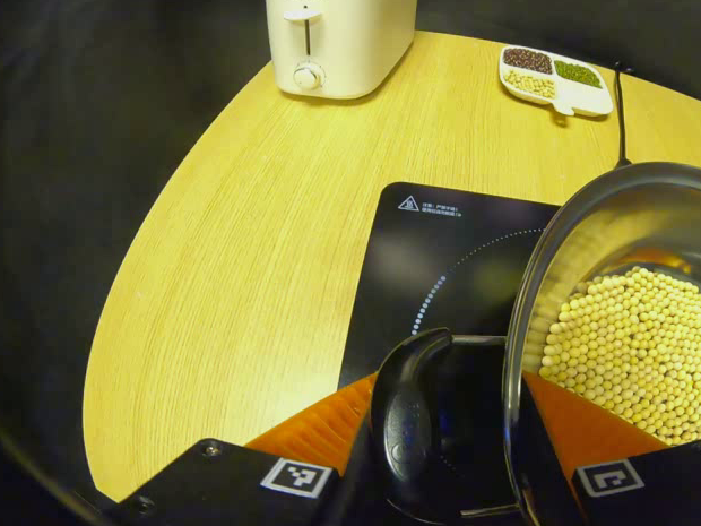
The 3D distance between the point at (640, 412) and the point at (399, 455) comes to 13.7 centimetres.
The estimated depth of the point at (510, 417) from the camera is 9.9 centimetres.
The scene depth at the point at (640, 412) is 12.7 centimetres.
The direct distance between the point at (510, 417) and the point at (308, 115) works out to 34.0 centimetres.
